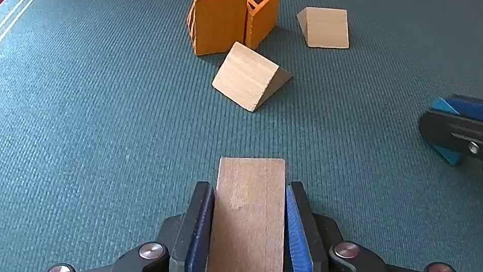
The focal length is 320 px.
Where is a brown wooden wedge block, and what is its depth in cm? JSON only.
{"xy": [249, 78], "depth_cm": 16.3}
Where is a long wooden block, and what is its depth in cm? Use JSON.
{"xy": [246, 255], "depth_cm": 10.2}
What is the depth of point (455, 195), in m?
0.137
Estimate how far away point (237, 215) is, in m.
0.111
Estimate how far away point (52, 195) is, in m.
0.121
